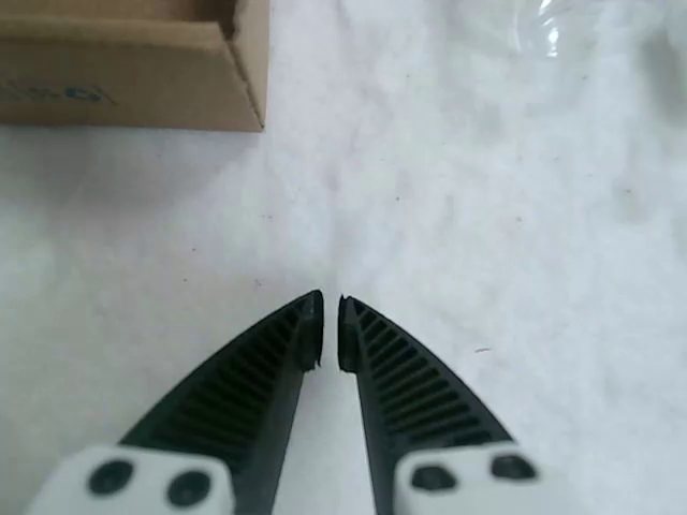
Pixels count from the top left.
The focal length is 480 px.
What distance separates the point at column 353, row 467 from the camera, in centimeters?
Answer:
15.1 centimeters
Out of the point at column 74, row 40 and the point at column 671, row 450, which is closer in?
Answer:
the point at column 74, row 40
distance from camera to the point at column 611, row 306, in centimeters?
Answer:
15.7 centimeters
